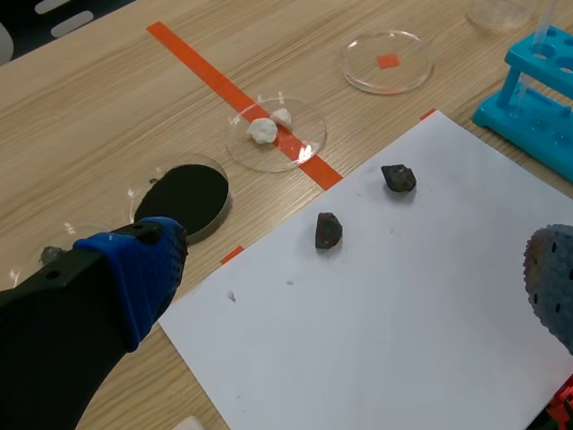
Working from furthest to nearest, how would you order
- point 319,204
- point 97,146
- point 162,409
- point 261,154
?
point 97,146
point 261,154
point 319,204
point 162,409

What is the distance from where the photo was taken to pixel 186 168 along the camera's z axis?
373 millimetres

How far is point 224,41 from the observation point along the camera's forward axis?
473 millimetres

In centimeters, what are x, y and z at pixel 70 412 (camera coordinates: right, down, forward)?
(-4.0, 3.6, 7.7)

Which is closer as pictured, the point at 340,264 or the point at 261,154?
the point at 340,264

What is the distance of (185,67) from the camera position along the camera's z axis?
457 millimetres

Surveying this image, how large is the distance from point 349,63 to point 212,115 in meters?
0.147

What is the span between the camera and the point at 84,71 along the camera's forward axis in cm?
47.2

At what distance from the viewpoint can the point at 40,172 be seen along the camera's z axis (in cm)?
39.5

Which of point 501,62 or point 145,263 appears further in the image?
point 501,62

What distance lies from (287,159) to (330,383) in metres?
0.191

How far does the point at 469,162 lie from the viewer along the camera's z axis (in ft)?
1.129

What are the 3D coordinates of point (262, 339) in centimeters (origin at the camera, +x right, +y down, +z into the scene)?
(-1.6, 8.4, 28.3)

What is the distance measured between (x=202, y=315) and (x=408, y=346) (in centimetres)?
14.2

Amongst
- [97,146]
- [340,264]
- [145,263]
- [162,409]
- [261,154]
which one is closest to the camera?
[145,263]

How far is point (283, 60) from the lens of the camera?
445 mm

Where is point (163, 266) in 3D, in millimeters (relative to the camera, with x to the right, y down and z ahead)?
(-30, 13, 104)

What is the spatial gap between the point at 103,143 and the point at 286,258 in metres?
0.219

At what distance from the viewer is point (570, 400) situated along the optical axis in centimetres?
23.0

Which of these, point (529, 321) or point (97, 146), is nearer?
point (529, 321)

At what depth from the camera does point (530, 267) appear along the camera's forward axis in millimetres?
106

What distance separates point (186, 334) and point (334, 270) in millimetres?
113

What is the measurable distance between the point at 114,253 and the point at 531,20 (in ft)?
1.649
